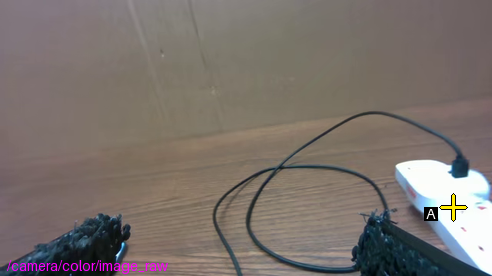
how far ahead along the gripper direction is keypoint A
about 13.6cm

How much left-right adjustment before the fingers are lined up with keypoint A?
22.1cm right

